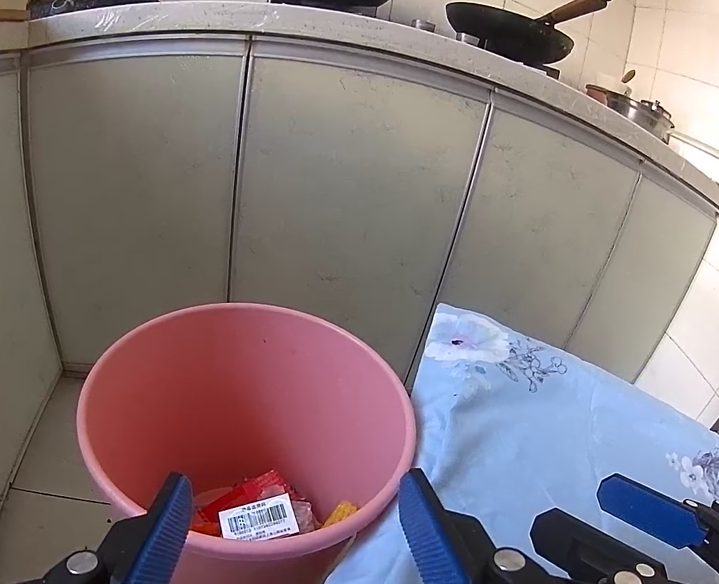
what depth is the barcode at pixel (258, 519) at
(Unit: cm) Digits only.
19.4
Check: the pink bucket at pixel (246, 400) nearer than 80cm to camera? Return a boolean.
True
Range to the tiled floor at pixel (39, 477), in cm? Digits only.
56.8
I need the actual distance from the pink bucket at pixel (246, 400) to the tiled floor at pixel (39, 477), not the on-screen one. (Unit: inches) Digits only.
22.2
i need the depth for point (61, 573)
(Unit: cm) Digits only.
5.1
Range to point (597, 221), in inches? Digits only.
32.0
